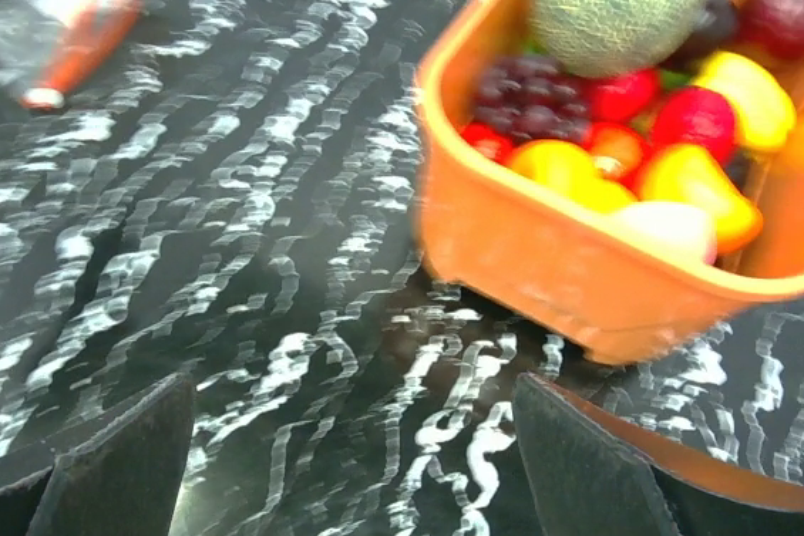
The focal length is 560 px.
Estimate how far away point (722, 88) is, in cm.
46.5
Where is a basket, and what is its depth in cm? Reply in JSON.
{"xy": [538, 268], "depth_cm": 38.3}
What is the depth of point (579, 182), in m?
0.37
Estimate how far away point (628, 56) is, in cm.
40.7
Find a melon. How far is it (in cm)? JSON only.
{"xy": [616, 10], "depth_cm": 38.2}
